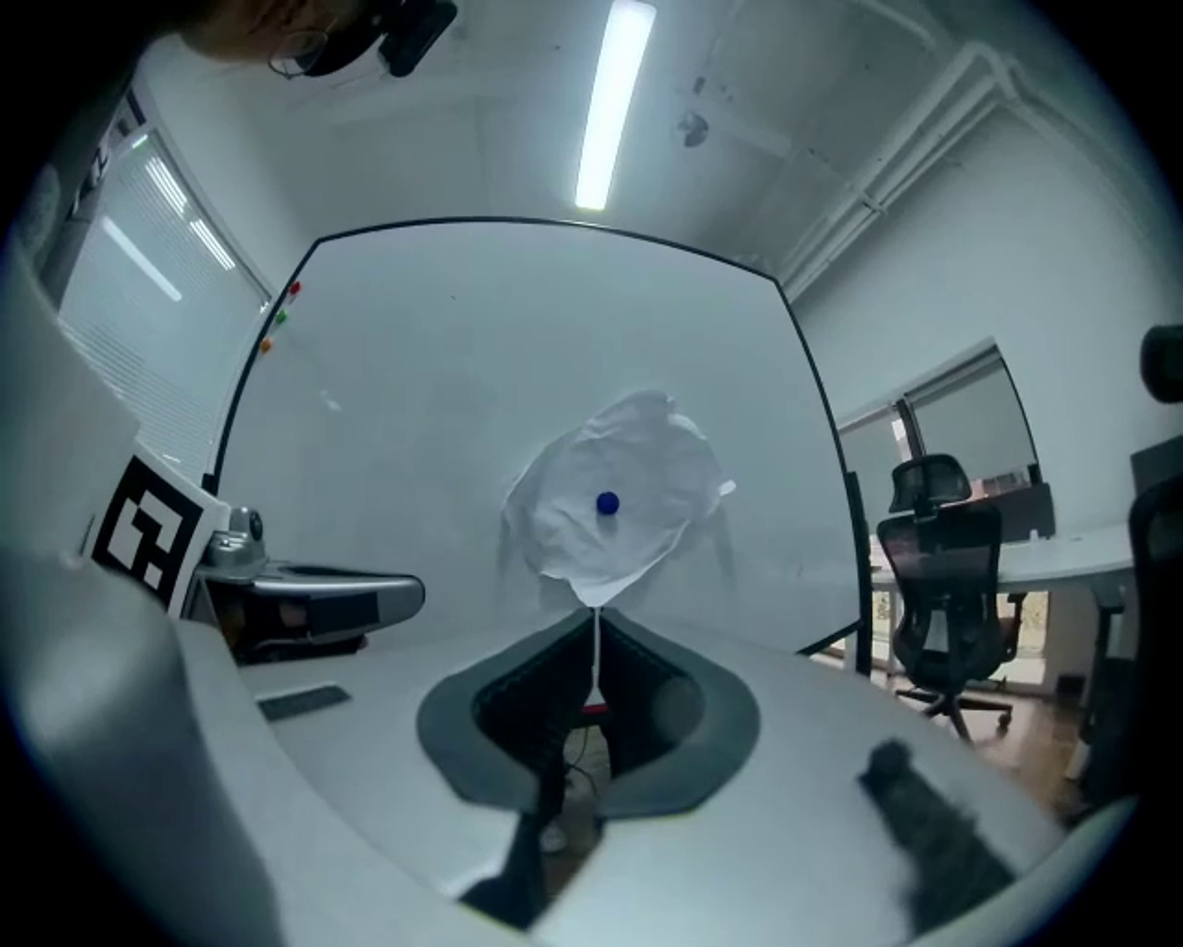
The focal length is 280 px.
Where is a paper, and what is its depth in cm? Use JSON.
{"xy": [642, 452], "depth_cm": 38.3}
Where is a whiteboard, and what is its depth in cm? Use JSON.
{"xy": [433, 354], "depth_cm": 36.3}
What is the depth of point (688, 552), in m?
0.367
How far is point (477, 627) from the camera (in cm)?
29.2
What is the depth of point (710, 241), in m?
1.928
